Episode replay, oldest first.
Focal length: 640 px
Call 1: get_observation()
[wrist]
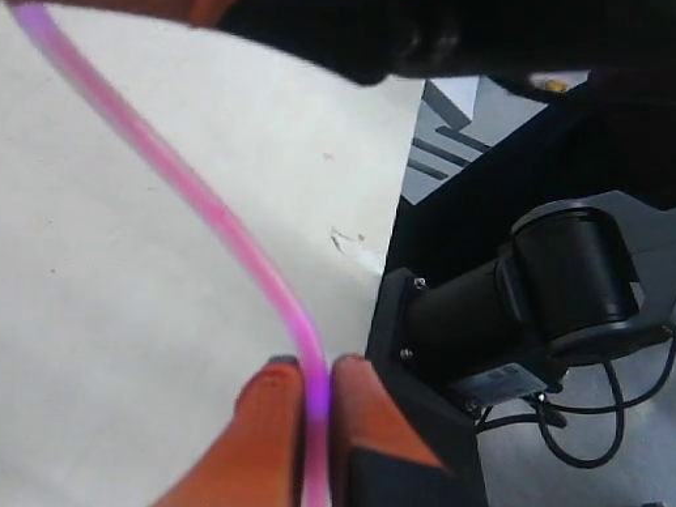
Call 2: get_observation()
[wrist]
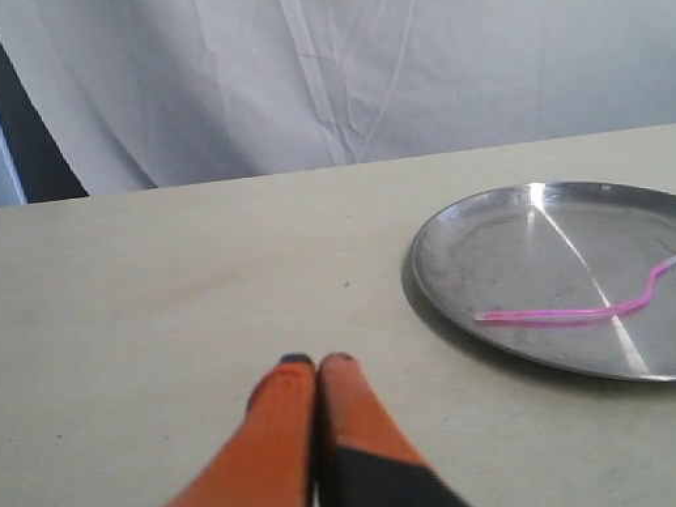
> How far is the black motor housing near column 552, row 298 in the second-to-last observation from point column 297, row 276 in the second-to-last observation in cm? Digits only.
17.7
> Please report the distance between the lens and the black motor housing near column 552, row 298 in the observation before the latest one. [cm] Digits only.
40.1
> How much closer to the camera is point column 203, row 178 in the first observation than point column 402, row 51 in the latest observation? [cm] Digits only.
32.8
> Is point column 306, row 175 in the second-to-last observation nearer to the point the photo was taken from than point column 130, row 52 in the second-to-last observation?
No
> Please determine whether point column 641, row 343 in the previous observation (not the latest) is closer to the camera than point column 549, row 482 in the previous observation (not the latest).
Yes
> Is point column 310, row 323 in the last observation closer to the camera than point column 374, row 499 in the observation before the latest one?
No
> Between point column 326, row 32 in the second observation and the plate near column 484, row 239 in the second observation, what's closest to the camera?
plate near column 484, row 239 in the second observation
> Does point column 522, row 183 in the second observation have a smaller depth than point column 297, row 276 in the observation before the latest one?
No
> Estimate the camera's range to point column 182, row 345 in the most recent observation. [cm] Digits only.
44.8
